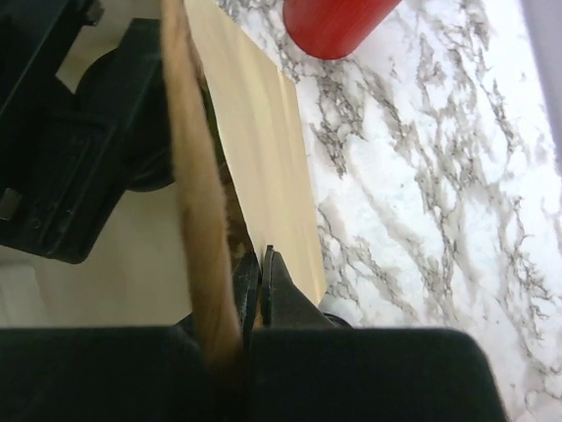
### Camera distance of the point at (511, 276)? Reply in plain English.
It's roughly 20.4 inches from the lens.

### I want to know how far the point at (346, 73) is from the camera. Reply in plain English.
Somewhere near 18.4 inches.

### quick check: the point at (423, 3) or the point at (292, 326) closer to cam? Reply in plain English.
The point at (292, 326), it seems.

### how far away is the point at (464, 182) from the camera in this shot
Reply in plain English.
19.8 inches or so.

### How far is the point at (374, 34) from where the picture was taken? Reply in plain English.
Roughly 18.8 inches.

